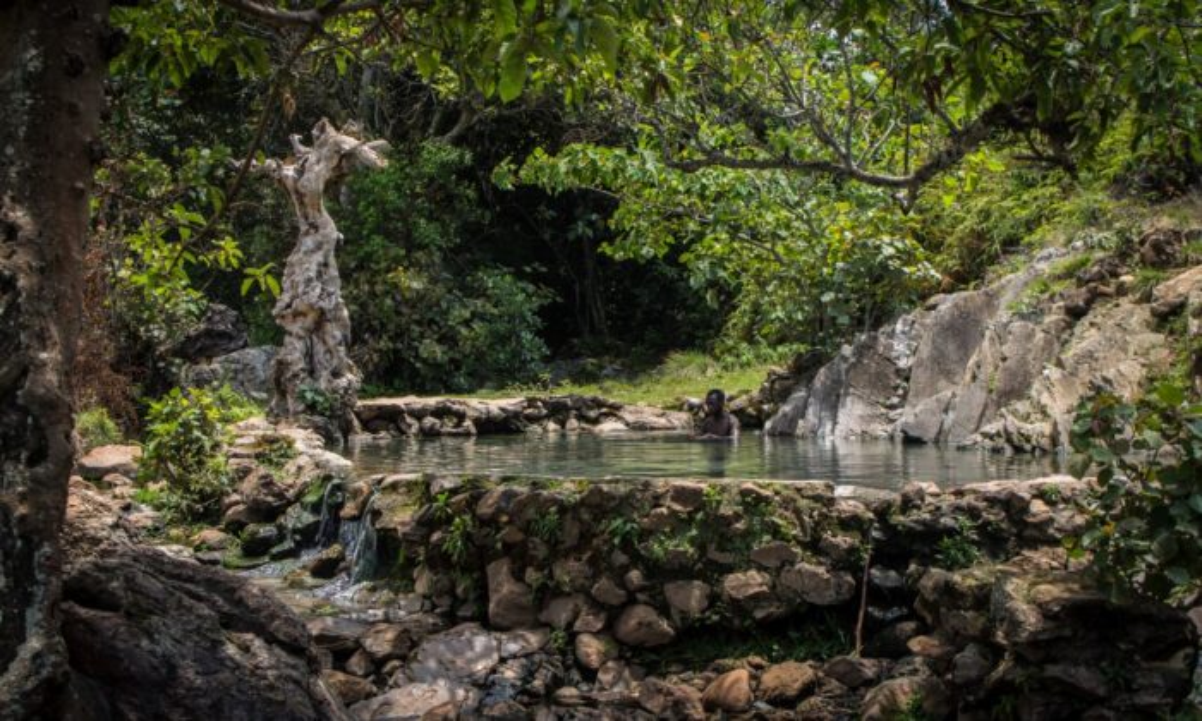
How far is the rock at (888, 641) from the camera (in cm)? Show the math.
Opposite edges: (862, 652), (921, 628)
Real span ~ 34.3 cm
Span in pixels = sqrt((921 - 862)**2 + (652 - 628)**2) = 64 px
Focal length ~ 1020 px
Distance from the camera = focal length * real span / span in pixels = 1020 * 34.3 / 64 = 546.7 cm
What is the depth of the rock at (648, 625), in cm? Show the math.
Opposite edges: (613, 630), (675, 630)
Real span ~ 35.9 cm
Span in pixels = 675 - 613 = 62 px
Distance from the camera = focal length * real span / span in pixels = 1020 * 35.9 / 62 = 590.6 cm
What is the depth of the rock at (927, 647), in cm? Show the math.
Opposite edges: (908, 640), (952, 654)
Real span ~ 23.9 cm
Span in pixels = sqrt((952 - 908)**2 + (654 - 640)**2) = 46 px
Distance from the camera = focal length * real span / span in pixels = 1020 * 23.9 / 46 = 530.0 cm
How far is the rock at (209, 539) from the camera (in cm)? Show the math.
Opposite edges: (190, 539), (234, 539)
Real span ~ 35.6 cm
Span in pixels = 234 - 190 = 44 px
Distance from the camera = focal length * real span / span in pixels = 1020 * 35.6 / 44 = 825.3 cm
